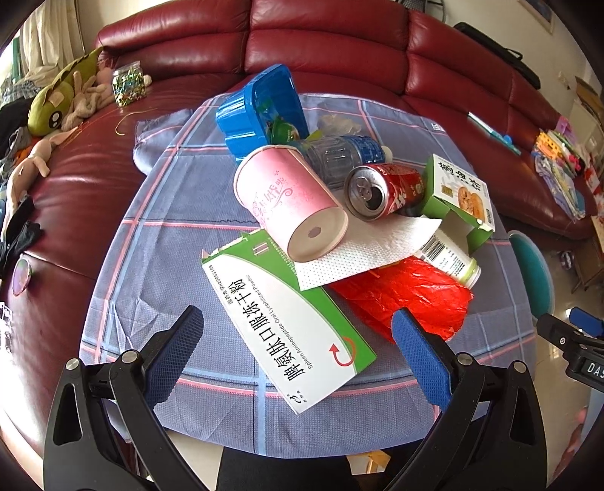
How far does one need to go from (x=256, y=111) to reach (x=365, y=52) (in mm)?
949

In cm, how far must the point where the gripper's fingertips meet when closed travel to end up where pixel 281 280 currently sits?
5.6

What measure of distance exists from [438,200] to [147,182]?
0.385 m

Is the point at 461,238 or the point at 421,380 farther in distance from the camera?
the point at 461,238

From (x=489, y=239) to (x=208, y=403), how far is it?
0.428 meters

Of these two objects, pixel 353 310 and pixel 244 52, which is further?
pixel 244 52

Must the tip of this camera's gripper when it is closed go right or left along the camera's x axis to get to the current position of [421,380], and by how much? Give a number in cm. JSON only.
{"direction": "right", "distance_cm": 5.1}

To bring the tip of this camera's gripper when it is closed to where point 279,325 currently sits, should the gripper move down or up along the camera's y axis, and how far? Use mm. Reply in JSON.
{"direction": "down", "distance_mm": 25}

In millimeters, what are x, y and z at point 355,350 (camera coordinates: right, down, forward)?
(45, 79, 157)

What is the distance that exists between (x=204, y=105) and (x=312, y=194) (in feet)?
1.417

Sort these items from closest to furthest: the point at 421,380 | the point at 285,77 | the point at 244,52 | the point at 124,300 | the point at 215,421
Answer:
the point at 421,380 → the point at 215,421 → the point at 124,300 → the point at 285,77 → the point at 244,52

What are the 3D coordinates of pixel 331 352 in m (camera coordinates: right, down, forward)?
(0.027, 0.079, 0.156)

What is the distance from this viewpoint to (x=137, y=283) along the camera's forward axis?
0.206 metres

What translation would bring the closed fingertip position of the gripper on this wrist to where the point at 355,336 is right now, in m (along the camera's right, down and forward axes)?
(0.046, 0.035, 0.033)

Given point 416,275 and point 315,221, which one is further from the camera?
point 416,275

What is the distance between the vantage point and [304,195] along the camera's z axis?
0.159 m

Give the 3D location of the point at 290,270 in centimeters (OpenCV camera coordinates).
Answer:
(-0.4, 2.1, 19.0)

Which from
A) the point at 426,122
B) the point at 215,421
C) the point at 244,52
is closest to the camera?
the point at 215,421

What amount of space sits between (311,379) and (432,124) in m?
0.619

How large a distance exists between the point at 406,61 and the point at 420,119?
0.607 meters

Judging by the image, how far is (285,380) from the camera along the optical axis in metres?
0.146

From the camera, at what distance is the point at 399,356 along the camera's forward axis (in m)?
0.186

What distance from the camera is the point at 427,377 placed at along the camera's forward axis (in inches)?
2.69

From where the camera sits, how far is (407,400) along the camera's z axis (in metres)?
0.162

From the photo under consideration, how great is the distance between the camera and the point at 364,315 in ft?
0.661

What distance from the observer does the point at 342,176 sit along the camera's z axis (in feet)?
0.785

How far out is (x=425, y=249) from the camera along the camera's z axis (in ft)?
0.669
